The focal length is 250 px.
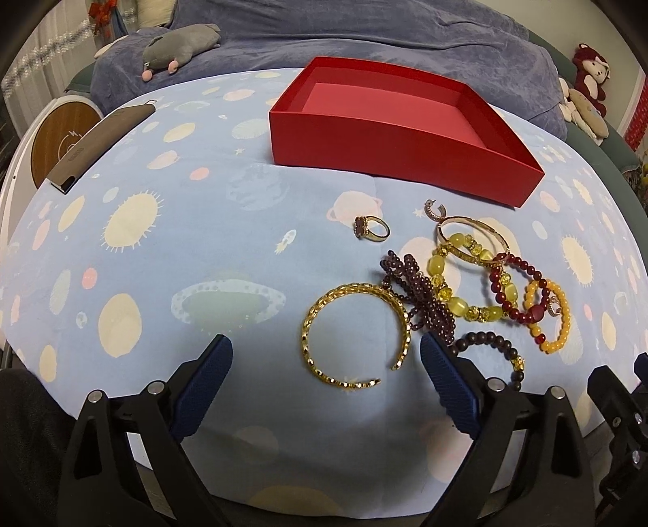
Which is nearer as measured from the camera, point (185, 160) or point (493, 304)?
point (493, 304)

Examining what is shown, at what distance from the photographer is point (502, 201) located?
18.6cm

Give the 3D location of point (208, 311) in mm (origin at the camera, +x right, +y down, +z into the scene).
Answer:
(-69, 29, 135)

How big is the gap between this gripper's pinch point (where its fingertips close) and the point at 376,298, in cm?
3.5

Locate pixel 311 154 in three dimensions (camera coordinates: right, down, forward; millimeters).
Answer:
(-10, -85, 183)

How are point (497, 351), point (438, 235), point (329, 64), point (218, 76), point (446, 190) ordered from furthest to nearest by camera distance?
1. point (218, 76)
2. point (329, 64)
3. point (446, 190)
4. point (438, 235)
5. point (497, 351)

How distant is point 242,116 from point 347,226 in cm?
21.0

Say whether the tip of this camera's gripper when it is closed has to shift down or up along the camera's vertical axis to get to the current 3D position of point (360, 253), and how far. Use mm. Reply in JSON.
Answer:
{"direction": "up", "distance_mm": 41}

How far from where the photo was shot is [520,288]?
5.81 inches

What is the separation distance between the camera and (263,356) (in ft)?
0.403

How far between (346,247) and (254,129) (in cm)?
17.9

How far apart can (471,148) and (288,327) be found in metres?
0.180

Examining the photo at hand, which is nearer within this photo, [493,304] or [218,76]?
[493,304]

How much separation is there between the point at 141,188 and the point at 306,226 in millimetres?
175

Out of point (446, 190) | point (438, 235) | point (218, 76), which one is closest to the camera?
point (438, 235)

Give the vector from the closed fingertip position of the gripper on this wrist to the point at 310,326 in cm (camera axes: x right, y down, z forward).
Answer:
(-0.7, -0.1, 0.2)

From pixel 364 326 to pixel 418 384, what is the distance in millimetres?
45

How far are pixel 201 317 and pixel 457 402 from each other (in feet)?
0.449

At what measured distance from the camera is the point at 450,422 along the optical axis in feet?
0.332

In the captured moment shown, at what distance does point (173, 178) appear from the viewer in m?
0.194

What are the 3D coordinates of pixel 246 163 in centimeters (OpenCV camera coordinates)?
(-7.0, -8.8, 20.1)

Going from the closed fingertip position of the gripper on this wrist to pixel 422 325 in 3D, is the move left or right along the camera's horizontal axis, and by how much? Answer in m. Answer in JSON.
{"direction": "right", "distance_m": 0.055}

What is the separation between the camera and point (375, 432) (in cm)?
10.2

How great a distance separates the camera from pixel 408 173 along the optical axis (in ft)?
0.607

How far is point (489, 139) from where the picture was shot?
0.771 feet

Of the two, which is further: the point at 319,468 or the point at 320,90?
the point at 320,90

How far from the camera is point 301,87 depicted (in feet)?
0.746
